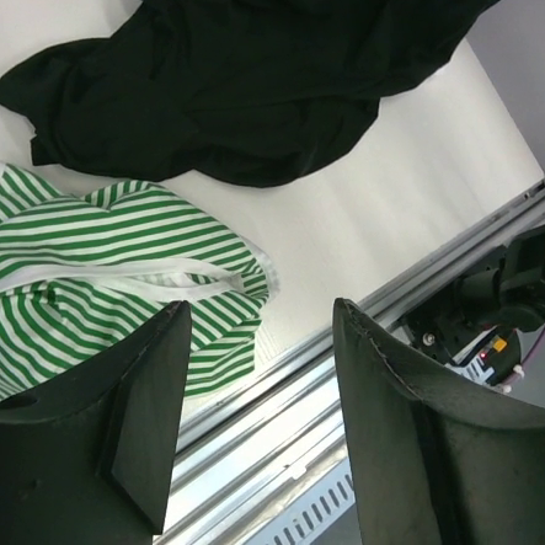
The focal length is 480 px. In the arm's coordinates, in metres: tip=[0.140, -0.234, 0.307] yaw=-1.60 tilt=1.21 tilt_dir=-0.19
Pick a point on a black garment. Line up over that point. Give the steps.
Black garment: pixel (252, 65)
Spot straight below the gripper: (126, 370)
Error right in the image: about 0.097 m
Error up in the image: about 0.309 m
Image right, in the arm's axes = (cos(yaw), sin(yaw)) = (cos(-1.60), sin(-1.60)) = (-0.029, -1.000)
Image up, in the arm's axes = (-sin(yaw), cos(yaw)) = (1.000, -0.029)
Move = error right * image right + error up * image up = 0.097 * (-0.029, -1.000) + 0.309 * (1.000, -0.029) = (0.306, -0.106) m
New position = tip + move = (0.140, -0.234) + (0.306, -0.106) = (0.446, -0.340) m
Distance to move = sqrt(0.306^2 + (-0.106)^2) = 0.324 m
Lined up already (within 0.02 m)? 0.324 >= 0.02, so no
